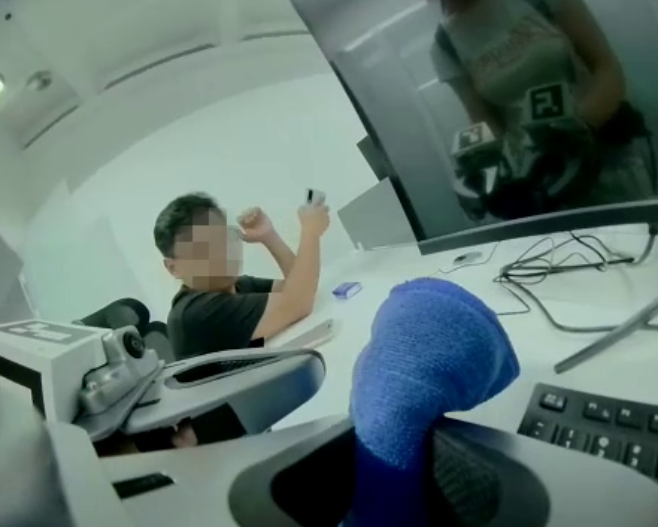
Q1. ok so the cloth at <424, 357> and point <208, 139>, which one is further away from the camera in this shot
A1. When the cloth at <424, 357> and point <208, 139> are compared by camera distance, the farther is point <208, 139>.

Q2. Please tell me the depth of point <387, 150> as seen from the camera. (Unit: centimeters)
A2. From the viewpoint of this photo, point <387, 150> is 21.5 cm away.

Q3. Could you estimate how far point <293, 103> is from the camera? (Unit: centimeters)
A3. The z-distance from the camera to point <293, 103> is 192.5 cm.

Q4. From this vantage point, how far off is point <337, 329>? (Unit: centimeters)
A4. By my estimate, point <337, 329> is 43.6 cm from the camera.

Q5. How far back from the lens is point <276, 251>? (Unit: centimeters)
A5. The depth of point <276, 251> is 79.7 cm.

